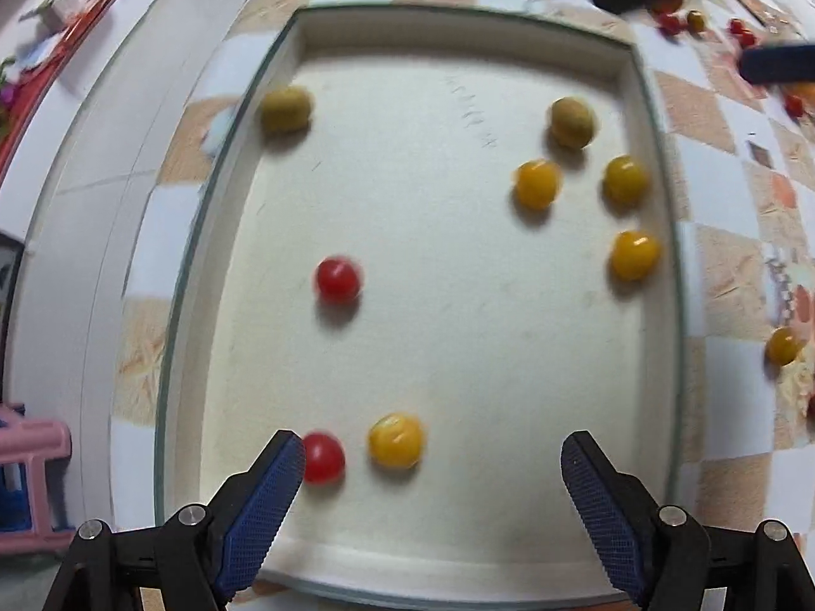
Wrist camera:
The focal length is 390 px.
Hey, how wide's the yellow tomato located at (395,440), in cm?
2 cm wide.
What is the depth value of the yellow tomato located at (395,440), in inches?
6 in.
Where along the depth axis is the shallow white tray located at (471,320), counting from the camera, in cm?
Its depth is about 17 cm.
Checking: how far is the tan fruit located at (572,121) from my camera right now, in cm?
Maybe 16 cm.
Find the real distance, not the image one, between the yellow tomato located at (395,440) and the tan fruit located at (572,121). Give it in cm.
Roughly 17 cm.
